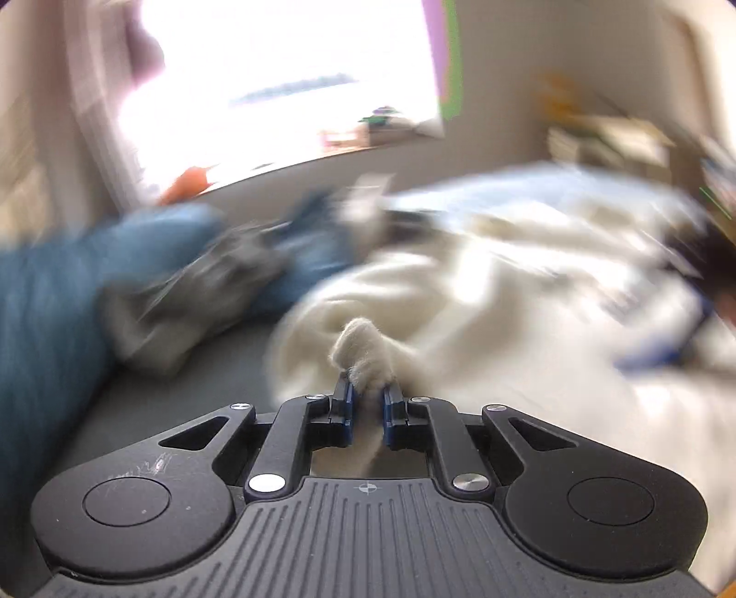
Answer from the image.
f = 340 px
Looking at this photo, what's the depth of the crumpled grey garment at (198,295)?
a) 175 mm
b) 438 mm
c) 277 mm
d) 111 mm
b)

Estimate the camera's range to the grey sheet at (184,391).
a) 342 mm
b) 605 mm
a)

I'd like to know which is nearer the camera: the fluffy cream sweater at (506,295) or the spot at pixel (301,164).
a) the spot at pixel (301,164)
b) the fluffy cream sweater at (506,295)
b)

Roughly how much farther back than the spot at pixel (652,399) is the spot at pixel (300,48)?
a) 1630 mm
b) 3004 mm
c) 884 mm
a)

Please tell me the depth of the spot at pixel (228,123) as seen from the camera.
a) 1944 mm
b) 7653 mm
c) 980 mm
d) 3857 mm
a)

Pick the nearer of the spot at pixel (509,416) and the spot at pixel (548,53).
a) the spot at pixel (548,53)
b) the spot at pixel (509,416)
b)

